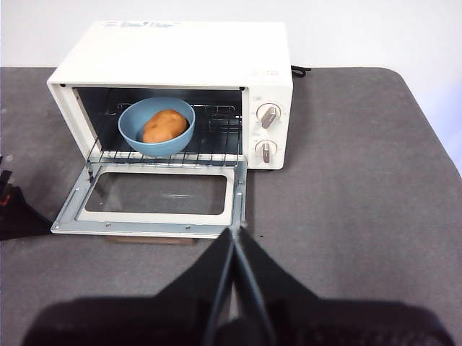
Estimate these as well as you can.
Query: Starting from the middle of the photo, should the arm slide left or right to touch the blue bowl near (x=133, y=118)?
A. right B. left
Result: B
Query: Would a gripper starting at the right edge of the image have more or less risk of hitting the blue bowl near (x=133, y=118) than one at the left edge?
A. less B. more
Result: A
